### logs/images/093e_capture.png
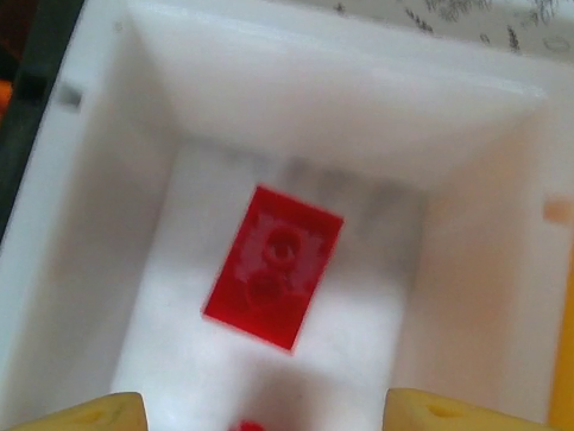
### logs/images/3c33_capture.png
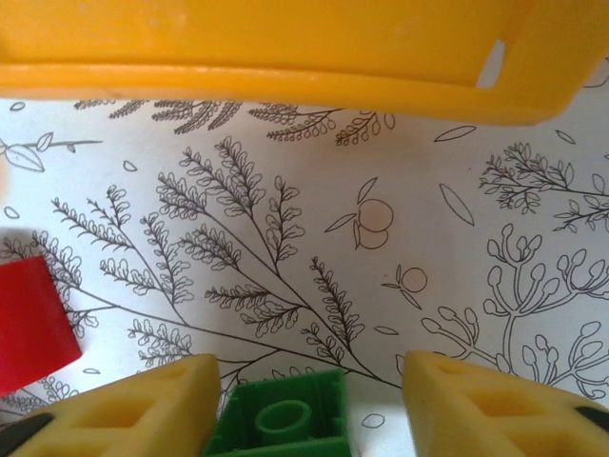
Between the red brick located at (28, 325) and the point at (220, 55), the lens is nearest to the point at (220, 55).
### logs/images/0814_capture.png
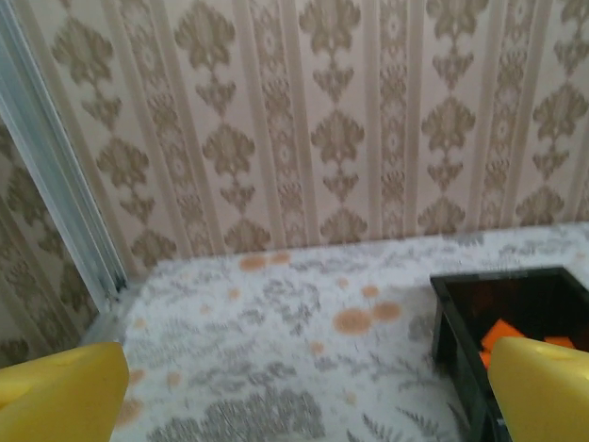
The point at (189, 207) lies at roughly 51.7 cm from the camera.
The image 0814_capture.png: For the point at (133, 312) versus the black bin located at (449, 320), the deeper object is the point at (133, 312).
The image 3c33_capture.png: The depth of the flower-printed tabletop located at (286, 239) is 10.1 cm.
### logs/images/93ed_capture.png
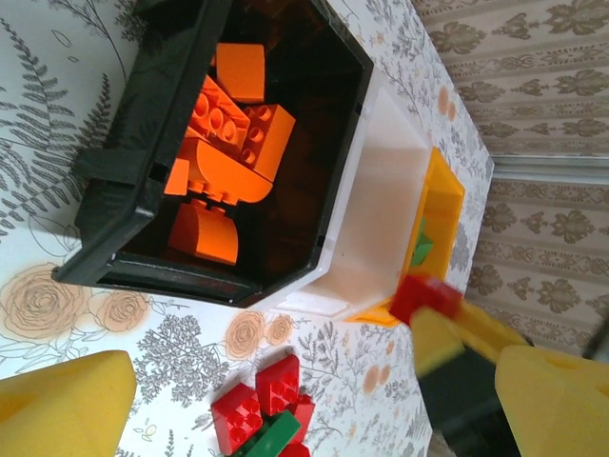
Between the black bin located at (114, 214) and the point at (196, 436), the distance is 20.4 cm.
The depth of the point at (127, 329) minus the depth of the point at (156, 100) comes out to 6.1 cm.
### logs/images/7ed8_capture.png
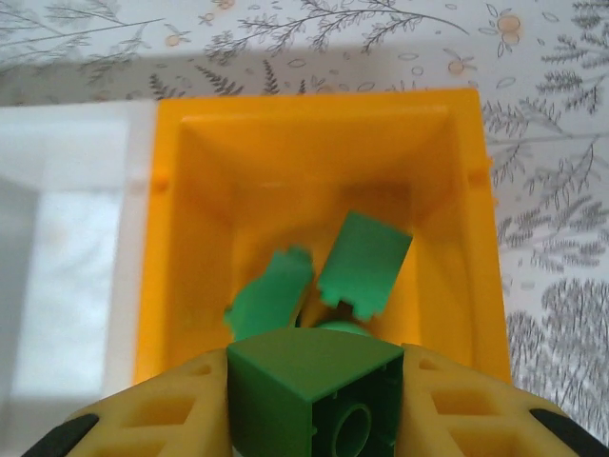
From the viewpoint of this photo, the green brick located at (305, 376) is 7.2 cm away.
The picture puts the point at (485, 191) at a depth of 12.6 cm.
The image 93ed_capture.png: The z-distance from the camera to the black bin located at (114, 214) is 15.0 cm.
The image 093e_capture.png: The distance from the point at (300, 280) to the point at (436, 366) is 4.8 cm.
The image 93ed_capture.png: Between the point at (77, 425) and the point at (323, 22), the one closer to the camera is the point at (77, 425).
